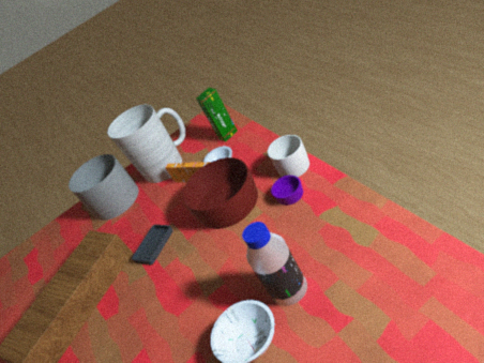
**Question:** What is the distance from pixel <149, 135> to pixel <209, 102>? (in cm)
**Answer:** 12.1cm.

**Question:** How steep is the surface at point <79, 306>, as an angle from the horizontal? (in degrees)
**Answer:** 90 degrees.

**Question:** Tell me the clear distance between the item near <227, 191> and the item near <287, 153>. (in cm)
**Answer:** 3.8cm.

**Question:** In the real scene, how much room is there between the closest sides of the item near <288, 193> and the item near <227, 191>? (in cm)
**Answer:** 2.9cm.

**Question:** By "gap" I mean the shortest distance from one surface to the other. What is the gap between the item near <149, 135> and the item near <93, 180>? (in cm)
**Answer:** 1.6cm.

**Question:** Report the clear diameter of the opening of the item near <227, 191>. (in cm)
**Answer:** 11.0cm.

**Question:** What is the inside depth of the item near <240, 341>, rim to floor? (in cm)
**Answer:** 2.7cm.

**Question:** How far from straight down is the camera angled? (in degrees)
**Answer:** 52 degrees.

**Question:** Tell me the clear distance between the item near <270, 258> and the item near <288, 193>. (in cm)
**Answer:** 12.1cm.

